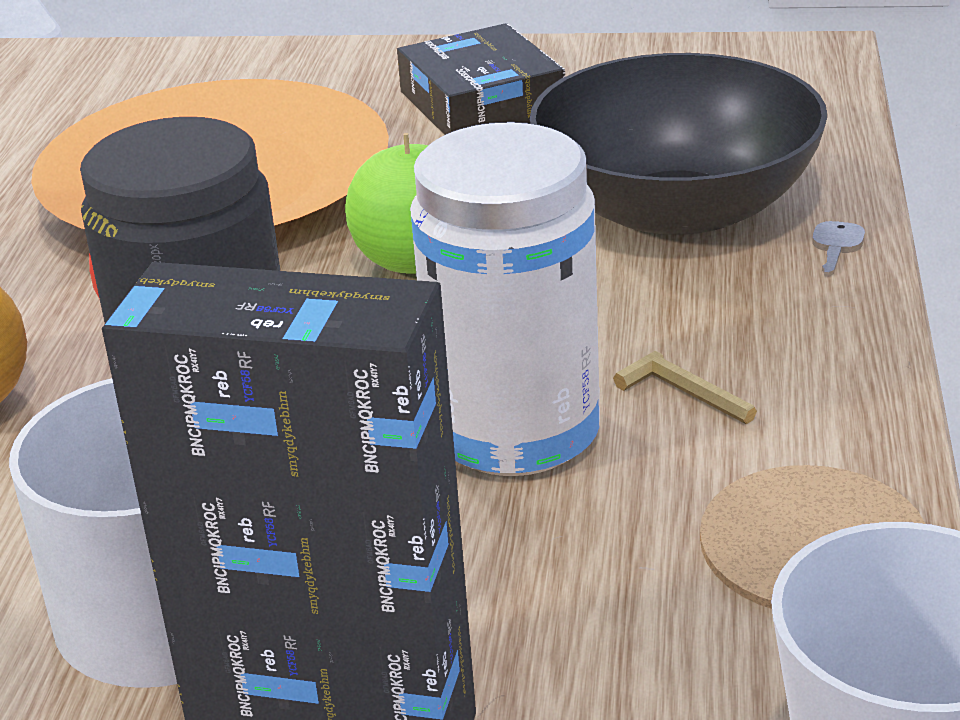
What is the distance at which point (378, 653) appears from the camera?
1.746 ft

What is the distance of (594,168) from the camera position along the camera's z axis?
0.815 meters

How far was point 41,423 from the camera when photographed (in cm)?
62.1

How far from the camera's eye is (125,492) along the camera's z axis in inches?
26.12

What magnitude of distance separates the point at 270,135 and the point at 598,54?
0.217 m

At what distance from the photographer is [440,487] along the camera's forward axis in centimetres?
51.5

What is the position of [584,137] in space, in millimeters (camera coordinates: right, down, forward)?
(56, -118, 910)

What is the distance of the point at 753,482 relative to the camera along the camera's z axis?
0.684 meters

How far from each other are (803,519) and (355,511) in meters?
0.229

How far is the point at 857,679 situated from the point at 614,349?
251 millimetres

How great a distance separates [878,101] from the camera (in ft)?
3.208

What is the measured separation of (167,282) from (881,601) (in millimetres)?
248

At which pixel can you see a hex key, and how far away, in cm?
[685, 384], 74.2 cm

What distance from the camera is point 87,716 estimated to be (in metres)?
0.601

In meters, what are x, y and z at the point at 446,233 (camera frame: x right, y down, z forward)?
(-0.013, -0.048, 0.645)

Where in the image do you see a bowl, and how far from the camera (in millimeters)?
[685, 137], 924 millimeters

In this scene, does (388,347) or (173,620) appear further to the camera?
(173,620)

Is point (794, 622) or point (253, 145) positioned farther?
point (253, 145)

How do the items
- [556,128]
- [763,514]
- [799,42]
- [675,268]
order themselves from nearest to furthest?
[763,514] < [675,268] < [556,128] < [799,42]
